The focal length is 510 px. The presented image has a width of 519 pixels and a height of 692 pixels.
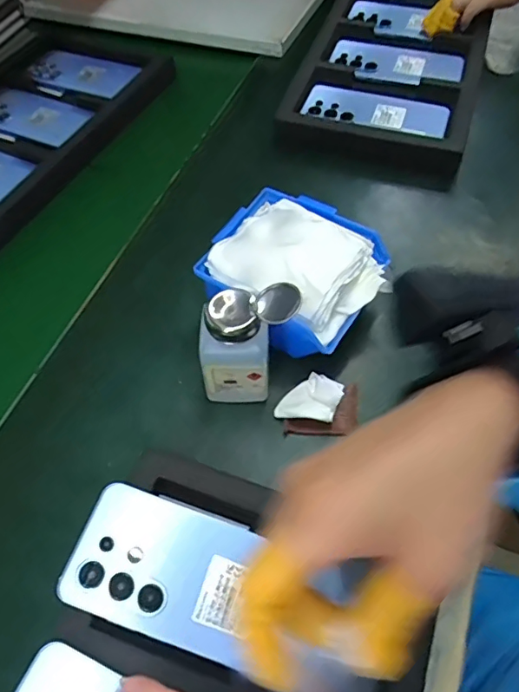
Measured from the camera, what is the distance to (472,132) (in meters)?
0.615

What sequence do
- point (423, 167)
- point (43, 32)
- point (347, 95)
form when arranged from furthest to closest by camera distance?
point (43, 32)
point (347, 95)
point (423, 167)

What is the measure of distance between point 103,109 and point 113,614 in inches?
23.88

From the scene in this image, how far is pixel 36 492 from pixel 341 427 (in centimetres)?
24.3

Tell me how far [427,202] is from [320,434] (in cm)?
30.8

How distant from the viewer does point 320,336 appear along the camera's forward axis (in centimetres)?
42.3

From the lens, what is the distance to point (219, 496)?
35.8 cm

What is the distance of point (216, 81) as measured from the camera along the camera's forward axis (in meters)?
0.721

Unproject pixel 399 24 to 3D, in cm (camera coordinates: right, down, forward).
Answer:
(20.7, -47.4, 74.6)

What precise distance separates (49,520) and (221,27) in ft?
3.053

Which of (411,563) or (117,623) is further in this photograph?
(117,623)

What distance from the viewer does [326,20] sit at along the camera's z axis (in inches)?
29.31

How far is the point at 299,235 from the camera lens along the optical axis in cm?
43.0

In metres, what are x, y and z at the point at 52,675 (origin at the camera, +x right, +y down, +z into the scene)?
(-0.120, 0.192, 0.294)

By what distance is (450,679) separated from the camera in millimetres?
323

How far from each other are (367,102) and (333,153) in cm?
9.3

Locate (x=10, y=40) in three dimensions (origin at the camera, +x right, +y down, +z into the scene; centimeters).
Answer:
(-41.0, -50.4, 83.5)

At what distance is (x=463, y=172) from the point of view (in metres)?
0.572

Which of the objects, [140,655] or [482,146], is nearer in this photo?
[140,655]

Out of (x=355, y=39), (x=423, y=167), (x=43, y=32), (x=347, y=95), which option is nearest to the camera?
(x=423, y=167)

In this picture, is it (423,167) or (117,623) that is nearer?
(117,623)

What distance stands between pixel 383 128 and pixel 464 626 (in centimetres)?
51.3

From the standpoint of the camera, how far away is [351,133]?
0.601 meters
